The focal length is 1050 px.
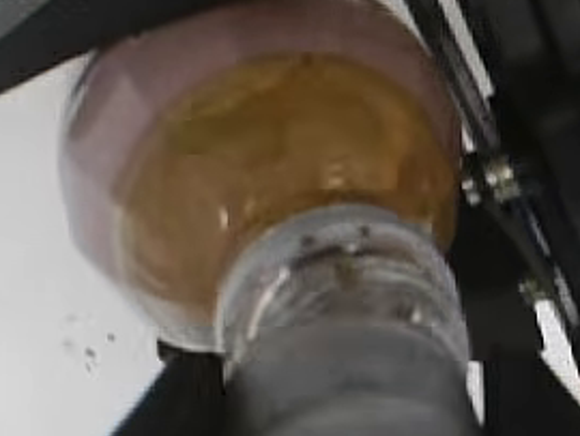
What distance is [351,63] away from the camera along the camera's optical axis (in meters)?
0.156

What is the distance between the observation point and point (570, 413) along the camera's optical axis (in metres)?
0.100

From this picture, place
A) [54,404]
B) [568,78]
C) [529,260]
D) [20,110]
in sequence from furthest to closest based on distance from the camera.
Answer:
[54,404]
[20,110]
[529,260]
[568,78]

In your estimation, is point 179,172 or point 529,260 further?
point 529,260

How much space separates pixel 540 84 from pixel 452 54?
0.081 ft

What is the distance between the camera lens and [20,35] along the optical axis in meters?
0.166

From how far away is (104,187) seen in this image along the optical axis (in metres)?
0.161

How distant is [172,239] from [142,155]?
0.013 m

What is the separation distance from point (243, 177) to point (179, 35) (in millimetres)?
26

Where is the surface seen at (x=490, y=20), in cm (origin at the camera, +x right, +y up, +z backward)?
(2.8, 2.8, -14.6)

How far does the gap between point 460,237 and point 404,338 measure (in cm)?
7.5

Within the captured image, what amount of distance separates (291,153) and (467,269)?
5.4 cm

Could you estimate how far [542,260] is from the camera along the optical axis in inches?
7.38

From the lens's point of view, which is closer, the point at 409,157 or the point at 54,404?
the point at 409,157

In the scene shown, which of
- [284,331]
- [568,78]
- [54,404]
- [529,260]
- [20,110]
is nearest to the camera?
[284,331]

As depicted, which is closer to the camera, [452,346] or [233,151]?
[452,346]

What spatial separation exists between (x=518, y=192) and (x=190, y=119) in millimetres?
53

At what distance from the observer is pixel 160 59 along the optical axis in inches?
6.25

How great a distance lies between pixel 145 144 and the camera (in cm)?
15.5

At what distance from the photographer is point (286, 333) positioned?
11.3 cm

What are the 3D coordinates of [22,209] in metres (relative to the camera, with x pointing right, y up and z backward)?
(-0.085, 0.003, -0.343)

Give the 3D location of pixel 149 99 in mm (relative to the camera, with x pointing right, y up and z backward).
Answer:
(-21, 17, -157)

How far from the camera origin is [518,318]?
0.642ft
